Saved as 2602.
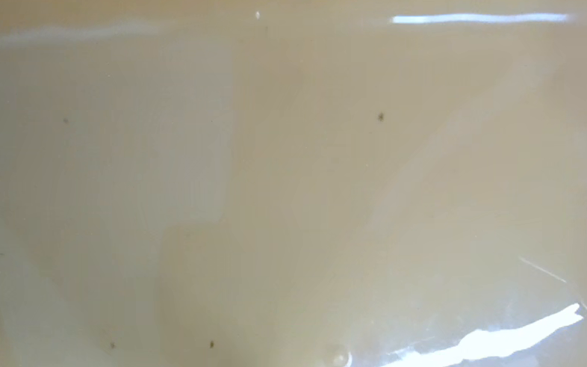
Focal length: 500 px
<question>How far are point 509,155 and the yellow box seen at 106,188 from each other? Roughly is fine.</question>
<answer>8 centimeters.</answer>
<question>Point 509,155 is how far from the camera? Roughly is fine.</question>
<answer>10 centimeters.</answer>
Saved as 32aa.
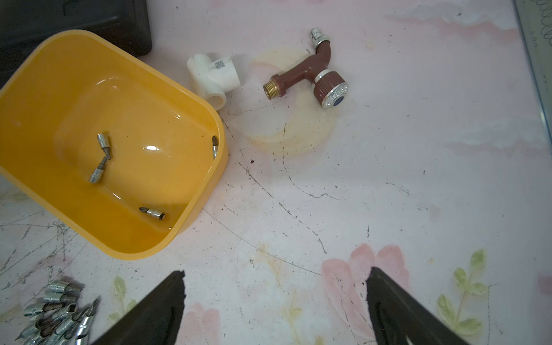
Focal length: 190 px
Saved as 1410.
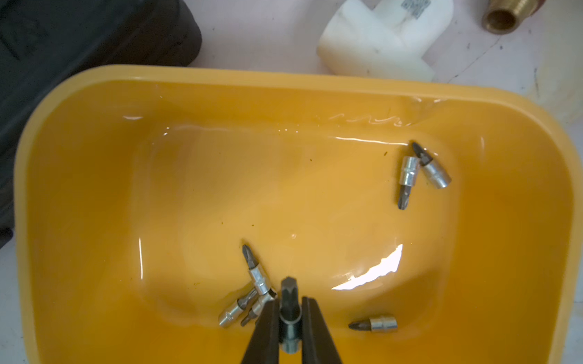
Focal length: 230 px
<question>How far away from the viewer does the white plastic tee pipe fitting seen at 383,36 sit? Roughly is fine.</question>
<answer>12 centimeters.</answer>
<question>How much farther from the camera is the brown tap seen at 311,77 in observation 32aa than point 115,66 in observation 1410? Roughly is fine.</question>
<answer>16 centimeters.</answer>
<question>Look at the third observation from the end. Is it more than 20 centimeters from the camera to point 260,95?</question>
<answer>No.</answer>
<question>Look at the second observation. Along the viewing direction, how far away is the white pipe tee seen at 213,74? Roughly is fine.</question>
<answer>24 centimeters.</answer>
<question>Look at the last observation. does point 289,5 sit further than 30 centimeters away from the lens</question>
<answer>No.</answer>
